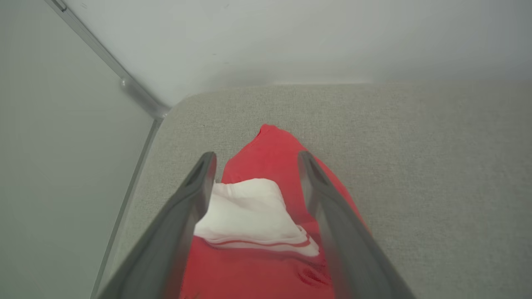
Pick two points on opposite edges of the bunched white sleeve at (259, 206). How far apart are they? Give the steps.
Real size ≈ 6.2 cm
Edge pixels: (255, 248), (262, 178)
Size in the image = sqrt((262 - 255)^2 + (248 - 178)^2) = 70 px
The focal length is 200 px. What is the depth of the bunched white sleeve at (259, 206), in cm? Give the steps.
Distance from the camera = focal length * real size / size in the image = 200 * 6.2 / 70 = 17.7 cm
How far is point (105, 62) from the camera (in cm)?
49.6
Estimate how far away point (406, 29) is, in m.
0.38
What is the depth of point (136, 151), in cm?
61.1
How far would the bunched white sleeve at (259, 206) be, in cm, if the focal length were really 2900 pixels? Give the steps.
Distance from the camera = focal length * real size / size in the image = 2900 * 6.2 / 70 = 256.9 cm
